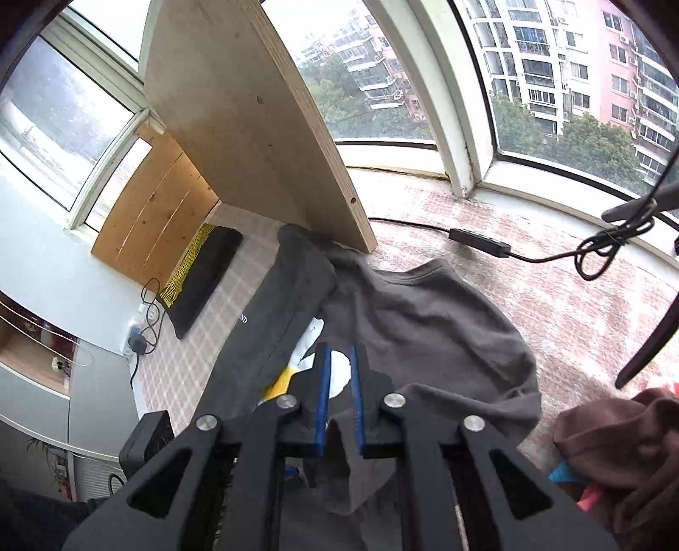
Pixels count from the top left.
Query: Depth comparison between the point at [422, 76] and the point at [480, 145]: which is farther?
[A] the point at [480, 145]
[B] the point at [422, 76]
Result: [A]
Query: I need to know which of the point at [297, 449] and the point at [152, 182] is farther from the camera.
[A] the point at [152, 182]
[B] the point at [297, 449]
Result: [A]
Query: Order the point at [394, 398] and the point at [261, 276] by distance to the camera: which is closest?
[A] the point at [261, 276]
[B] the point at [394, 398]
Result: [B]
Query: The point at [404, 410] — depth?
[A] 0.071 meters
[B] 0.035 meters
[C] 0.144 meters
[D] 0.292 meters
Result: [A]
